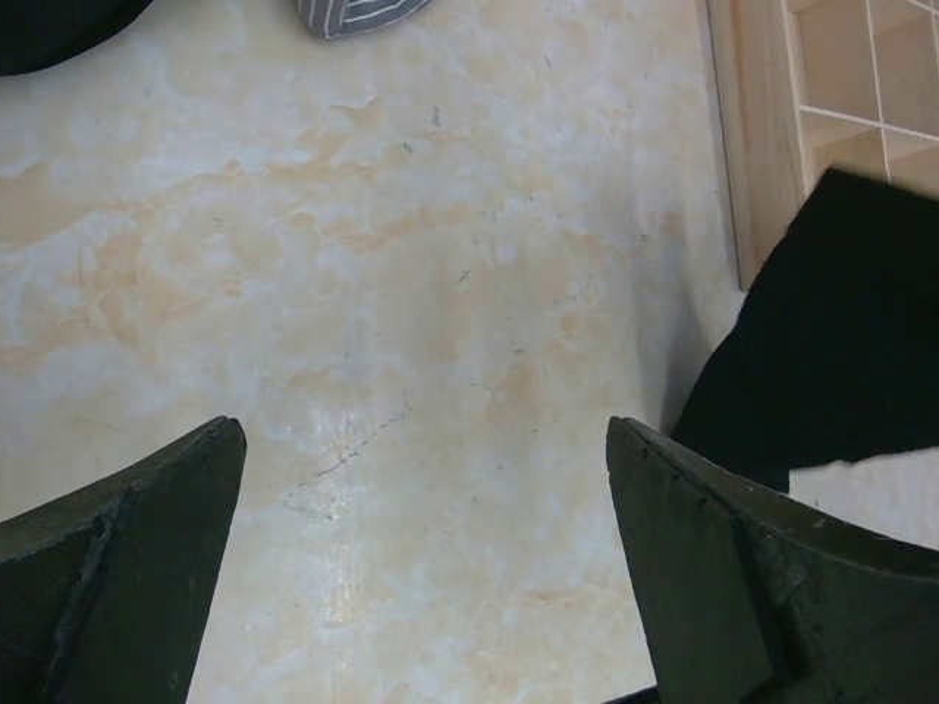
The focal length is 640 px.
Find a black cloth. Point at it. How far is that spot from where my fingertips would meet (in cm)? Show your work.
Where the fingertips would meet: pixel (422, 434), depth ≈ 14.9 cm
Black cloth: pixel (872, 363), depth ≈ 27.6 cm
Forward = object depth - fingertip depth = 27.6 - 14.9 = 12.7 cm
Right of the fingertips ≈ 19.8 cm
Down from the fingertips ≈ -1.5 cm
Total distance = sqrt(forward^2 + right^2 + down^2) = sqrt(12.7^2 + 19.8^2 + (-1.5)^2) = 23.6 cm
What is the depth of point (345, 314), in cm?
28.6
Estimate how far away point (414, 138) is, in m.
0.312
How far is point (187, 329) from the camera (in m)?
0.252
